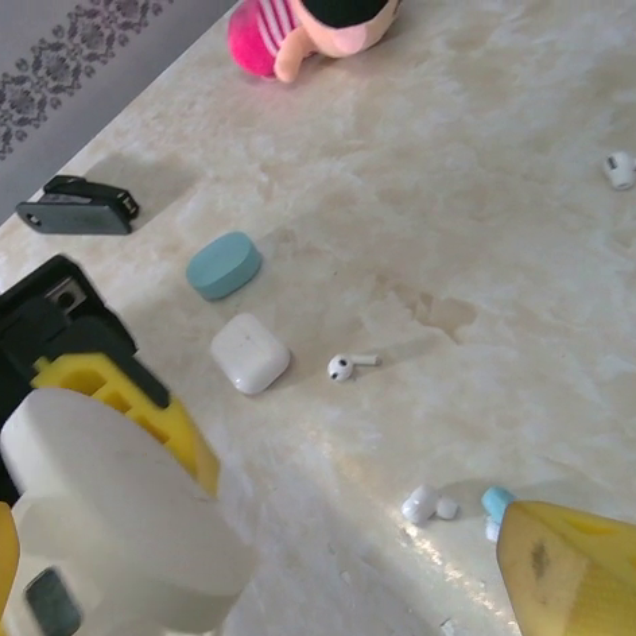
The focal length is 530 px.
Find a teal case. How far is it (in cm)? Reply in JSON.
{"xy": [223, 266], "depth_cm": 41.1}
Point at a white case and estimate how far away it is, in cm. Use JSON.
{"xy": [252, 355], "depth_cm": 36.0}
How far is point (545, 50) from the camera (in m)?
0.41
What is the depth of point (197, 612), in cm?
10.1
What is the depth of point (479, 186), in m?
0.38
